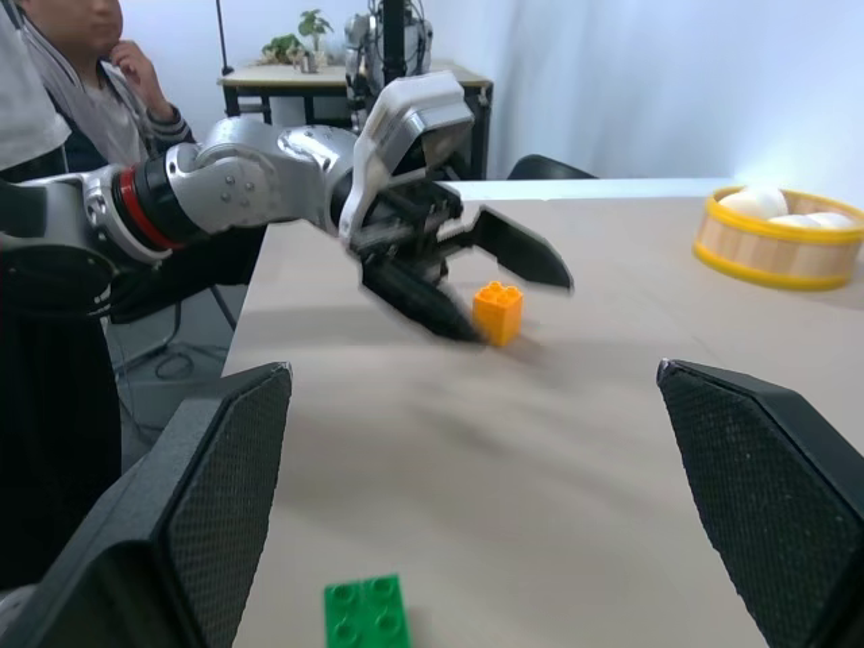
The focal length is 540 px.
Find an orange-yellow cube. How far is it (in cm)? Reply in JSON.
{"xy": [496, 311], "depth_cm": 40.3}
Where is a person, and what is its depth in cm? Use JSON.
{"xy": [83, 54], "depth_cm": 99.4}
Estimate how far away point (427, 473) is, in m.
0.302
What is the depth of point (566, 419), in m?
0.346
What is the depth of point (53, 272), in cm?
33.2
